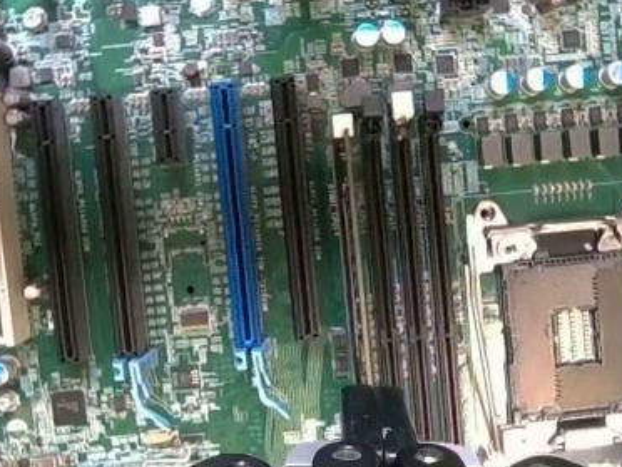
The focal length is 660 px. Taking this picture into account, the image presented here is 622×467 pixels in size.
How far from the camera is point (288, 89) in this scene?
0.727 ft

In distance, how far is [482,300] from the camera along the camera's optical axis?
0.772 ft

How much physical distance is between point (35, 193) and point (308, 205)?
0.096 metres

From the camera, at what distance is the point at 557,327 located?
0.773 feet

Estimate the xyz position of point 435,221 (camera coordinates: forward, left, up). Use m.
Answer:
(0.229, -0.044, 0.004)

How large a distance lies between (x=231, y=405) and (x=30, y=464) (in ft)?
0.245

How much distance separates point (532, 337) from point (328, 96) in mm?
113

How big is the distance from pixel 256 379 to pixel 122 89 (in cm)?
11.0

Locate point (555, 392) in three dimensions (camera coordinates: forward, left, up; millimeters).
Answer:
(236, -88, -57)

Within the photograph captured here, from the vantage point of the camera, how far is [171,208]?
233 millimetres

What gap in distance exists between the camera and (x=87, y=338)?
232 mm

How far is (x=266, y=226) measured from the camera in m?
0.234

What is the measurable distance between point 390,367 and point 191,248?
0.268 ft

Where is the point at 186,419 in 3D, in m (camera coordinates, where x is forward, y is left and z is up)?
(0.237, 0.044, -0.066)

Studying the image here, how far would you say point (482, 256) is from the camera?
0.233 m

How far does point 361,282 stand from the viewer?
233mm

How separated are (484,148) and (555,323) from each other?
6.9 centimetres

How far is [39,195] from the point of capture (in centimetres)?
22.6
